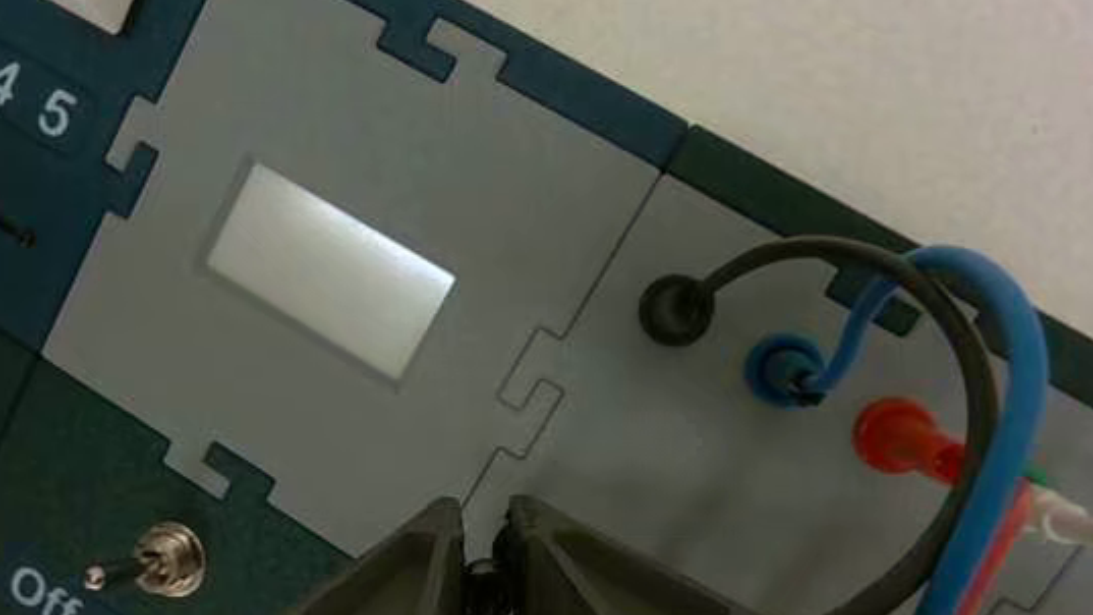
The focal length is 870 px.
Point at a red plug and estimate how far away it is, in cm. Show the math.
Location: (902, 444)
Edges: (903, 471), (917, 403)
Span in pixels = sqrt((917 - 903)^2 + (471 - 403)^2) = 69 px
True span ≈ 1.3 cm
Depth = focal length * true span / span in pixels = 870 * 1.3 / 69 = 16.4 cm
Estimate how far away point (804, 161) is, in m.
0.239
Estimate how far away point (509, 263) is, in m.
0.172
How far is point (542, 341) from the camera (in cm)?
17.2
